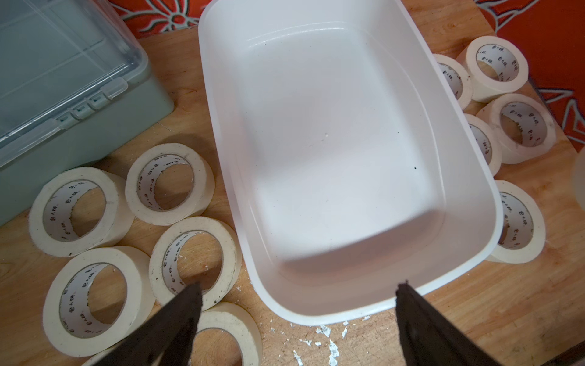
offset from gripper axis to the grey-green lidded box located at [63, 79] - 23.0 cm to the left, then 7.8 cm up
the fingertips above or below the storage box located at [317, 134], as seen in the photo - below
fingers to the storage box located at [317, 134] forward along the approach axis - 29.4 cm
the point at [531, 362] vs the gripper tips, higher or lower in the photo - lower
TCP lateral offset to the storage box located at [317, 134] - 3.9 cm to the right
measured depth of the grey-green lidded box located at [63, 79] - 20.3 cm
